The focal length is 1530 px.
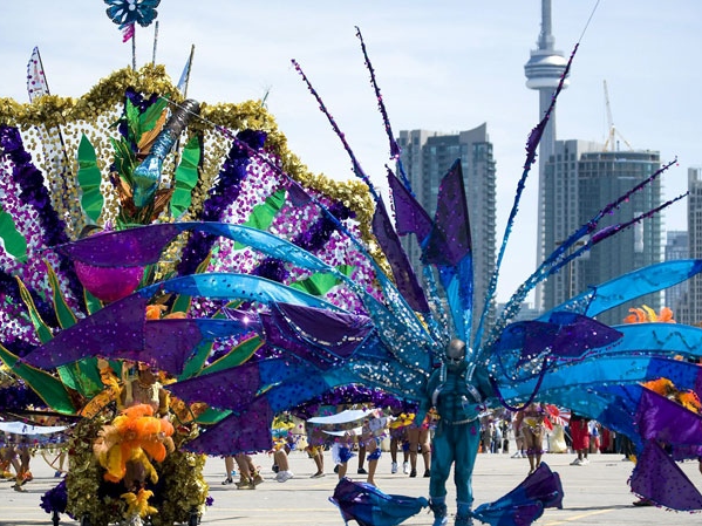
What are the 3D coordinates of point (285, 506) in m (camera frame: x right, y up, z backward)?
(-0.81, -3.01, -18.88)

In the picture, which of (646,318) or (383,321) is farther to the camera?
(646,318)

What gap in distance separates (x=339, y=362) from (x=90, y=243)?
2.32 m

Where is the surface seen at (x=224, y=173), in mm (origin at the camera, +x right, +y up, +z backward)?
(-1375, 967, -16627)

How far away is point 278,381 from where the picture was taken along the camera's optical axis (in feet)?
44.1

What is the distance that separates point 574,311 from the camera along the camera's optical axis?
41.8 ft

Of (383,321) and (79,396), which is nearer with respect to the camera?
(383,321)

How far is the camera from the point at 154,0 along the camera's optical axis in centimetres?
1724

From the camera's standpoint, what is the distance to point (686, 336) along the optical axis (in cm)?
1286

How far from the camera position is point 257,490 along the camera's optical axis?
2300 cm

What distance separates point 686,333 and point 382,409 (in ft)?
17.8

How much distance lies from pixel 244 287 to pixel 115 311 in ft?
3.60

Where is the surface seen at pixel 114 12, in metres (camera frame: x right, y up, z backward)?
(-2.66, 2.82, -17.22)

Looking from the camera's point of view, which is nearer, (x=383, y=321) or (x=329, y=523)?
(x=383, y=321)

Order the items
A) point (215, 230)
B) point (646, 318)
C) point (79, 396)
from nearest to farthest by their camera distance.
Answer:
1. point (215, 230)
2. point (79, 396)
3. point (646, 318)

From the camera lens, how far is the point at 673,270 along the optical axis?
42.7 ft

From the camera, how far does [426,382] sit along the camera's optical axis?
1331 cm

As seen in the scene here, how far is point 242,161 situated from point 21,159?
237cm

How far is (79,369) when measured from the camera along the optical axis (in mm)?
15659

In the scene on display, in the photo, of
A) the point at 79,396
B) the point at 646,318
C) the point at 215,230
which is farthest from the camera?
the point at 646,318

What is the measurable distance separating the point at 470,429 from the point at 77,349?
3.39 m

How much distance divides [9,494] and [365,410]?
25.1 feet

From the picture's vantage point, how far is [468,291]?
1343 centimetres
